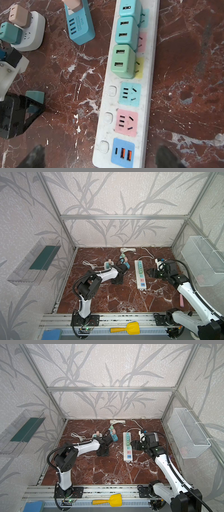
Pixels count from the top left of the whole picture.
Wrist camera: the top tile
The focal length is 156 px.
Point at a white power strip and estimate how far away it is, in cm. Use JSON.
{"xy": [143, 103], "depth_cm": 24.0}
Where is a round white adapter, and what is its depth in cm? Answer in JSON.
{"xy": [36, 32], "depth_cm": 40.6}
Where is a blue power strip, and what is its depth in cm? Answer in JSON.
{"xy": [81, 27], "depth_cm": 33.5}
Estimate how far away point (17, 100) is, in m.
0.271
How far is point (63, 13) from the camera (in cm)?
41.7
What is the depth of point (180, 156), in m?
0.228
